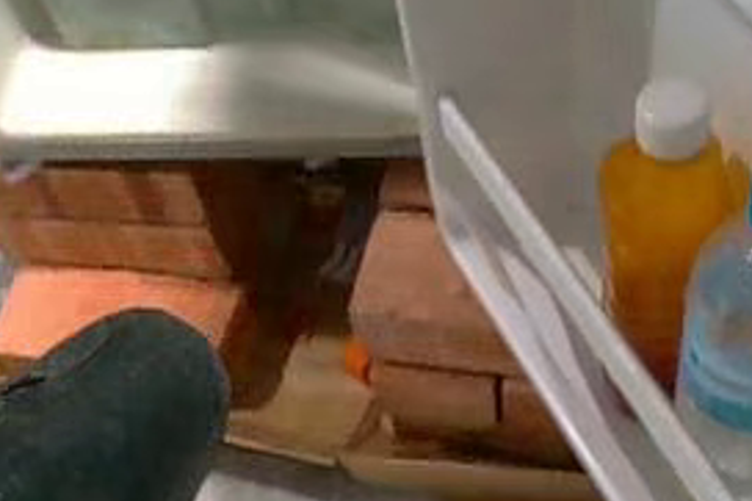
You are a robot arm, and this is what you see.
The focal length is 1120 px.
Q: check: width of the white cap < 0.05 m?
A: yes
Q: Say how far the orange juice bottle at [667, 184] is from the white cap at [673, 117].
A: 0.029 m
